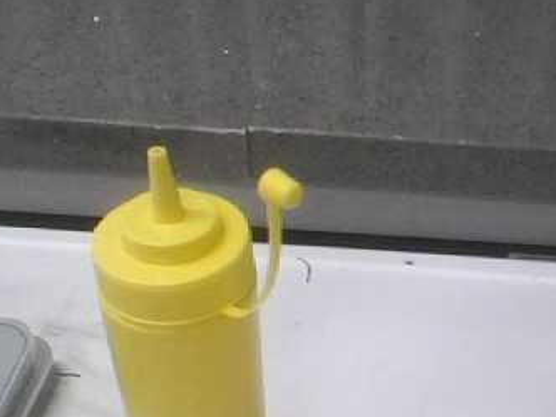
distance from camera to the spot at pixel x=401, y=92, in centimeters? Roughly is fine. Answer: 56 cm
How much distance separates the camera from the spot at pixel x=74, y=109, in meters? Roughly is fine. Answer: 0.55 m
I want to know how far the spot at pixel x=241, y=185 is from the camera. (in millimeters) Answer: 549 mm
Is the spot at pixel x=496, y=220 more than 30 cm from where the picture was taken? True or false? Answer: true
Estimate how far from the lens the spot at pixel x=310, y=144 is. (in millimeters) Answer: 521 mm
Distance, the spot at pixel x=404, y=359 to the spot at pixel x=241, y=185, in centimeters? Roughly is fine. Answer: 16 cm
